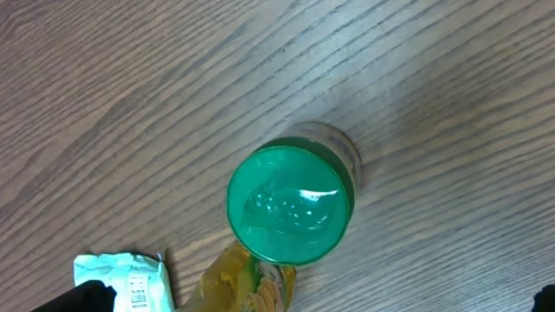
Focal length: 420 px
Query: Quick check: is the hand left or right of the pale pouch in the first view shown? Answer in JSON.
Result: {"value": "right"}
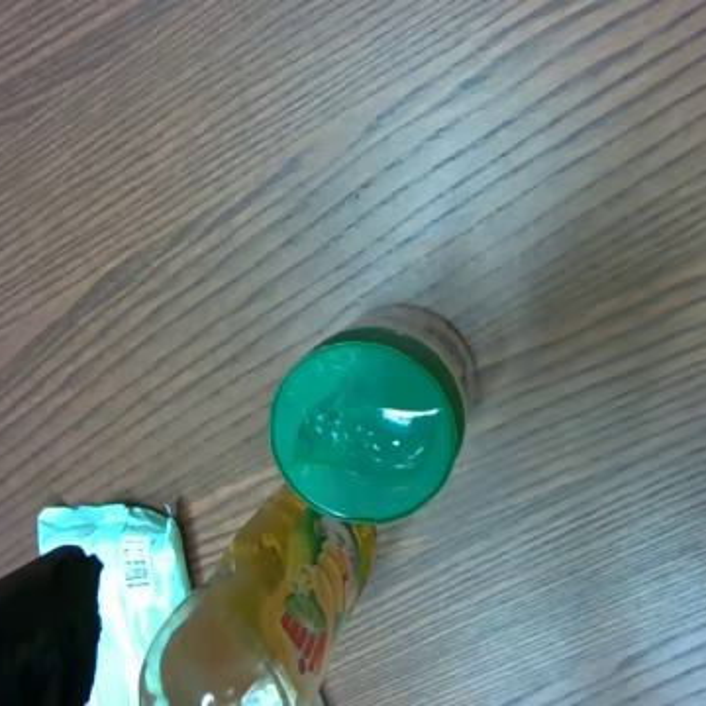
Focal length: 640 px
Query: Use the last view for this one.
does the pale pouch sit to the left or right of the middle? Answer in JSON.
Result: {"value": "left"}
